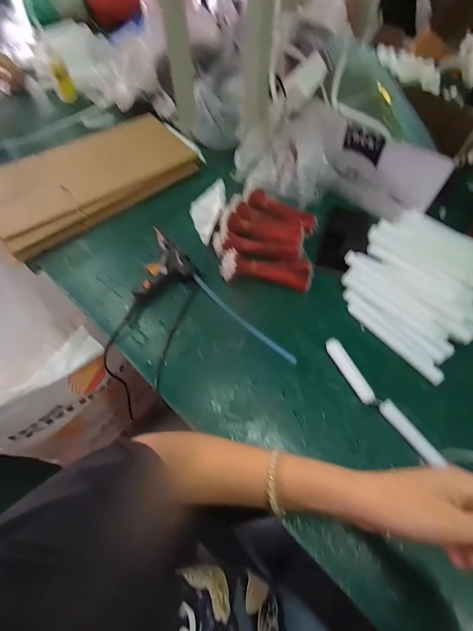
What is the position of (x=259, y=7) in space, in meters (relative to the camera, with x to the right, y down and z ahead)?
(0.032, -0.419, 0.409)

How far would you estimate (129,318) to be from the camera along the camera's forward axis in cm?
44.5

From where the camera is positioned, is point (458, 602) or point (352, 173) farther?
point (352, 173)

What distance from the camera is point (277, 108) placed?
49.9 cm

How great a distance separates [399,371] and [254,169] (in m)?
0.41

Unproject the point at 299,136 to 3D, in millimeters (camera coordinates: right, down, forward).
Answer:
(109, -309, 518)

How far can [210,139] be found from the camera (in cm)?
67.0

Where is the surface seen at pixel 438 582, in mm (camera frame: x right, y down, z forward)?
(204, 269, 303)

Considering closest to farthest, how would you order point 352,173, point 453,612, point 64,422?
point 453,612, point 352,173, point 64,422

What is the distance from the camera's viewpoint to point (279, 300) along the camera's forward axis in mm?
460

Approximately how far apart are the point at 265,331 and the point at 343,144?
350 millimetres

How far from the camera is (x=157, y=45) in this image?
659 millimetres

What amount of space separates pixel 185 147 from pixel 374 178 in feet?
1.23

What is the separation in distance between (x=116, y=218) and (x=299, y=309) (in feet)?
1.23

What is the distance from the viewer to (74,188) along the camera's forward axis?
0.56 m

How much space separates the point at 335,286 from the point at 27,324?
63.8 centimetres

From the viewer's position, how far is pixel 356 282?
1.522ft

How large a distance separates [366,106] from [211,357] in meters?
0.48

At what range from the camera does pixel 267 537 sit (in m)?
0.52

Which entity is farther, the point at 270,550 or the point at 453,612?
the point at 270,550

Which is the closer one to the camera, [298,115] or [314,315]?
[314,315]

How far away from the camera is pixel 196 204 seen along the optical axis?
1.874 feet

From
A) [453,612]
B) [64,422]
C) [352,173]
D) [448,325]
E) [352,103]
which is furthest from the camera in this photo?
[64,422]
